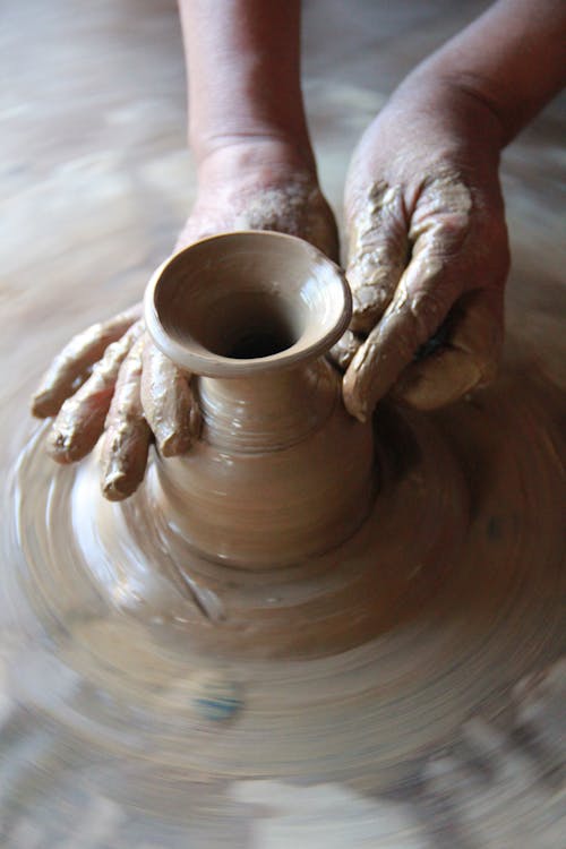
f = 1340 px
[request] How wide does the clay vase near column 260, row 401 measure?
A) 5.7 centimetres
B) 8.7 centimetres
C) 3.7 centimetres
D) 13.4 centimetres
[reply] B)
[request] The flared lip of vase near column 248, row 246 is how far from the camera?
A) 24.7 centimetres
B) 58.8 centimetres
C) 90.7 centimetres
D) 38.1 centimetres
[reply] B)
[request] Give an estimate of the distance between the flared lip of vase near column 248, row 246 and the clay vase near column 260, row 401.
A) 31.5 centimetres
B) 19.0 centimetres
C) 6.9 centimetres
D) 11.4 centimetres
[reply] C)
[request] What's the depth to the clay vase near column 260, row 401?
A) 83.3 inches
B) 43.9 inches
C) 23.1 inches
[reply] C)
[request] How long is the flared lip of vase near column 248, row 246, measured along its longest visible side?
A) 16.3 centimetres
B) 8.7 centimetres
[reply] B)
